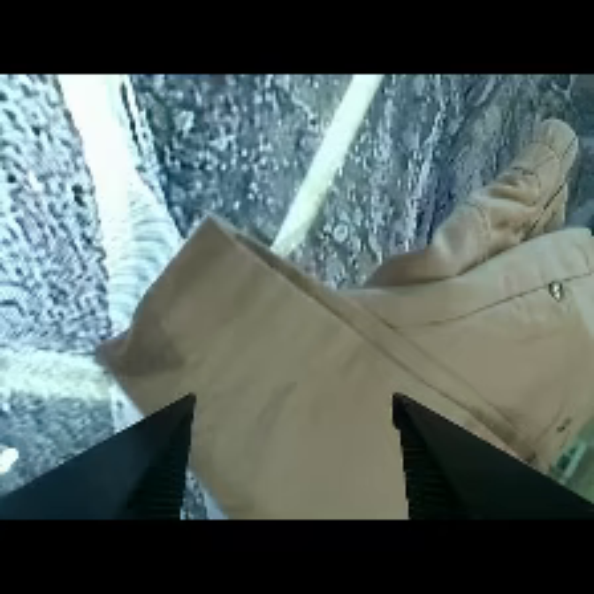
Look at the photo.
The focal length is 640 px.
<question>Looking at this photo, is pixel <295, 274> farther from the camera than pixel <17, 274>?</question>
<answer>yes</answer>
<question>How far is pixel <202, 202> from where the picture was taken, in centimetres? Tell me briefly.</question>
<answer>20.0 cm from the camera.</answer>
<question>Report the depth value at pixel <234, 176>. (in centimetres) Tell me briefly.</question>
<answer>Depth: 20.4 cm.</answer>
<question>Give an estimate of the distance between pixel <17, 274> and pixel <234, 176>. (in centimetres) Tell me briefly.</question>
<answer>7.3 cm</answer>
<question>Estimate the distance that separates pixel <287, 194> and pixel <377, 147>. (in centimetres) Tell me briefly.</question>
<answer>4.6 cm or so.</answer>
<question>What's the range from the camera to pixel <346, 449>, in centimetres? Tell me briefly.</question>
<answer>Roughly 23.2 cm from the viewpoint.</answer>
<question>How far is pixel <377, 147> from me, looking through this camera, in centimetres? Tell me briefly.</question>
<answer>24.2 cm.</answer>
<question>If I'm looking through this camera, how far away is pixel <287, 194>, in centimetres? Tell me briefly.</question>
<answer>Roughly 22.2 cm.</answer>
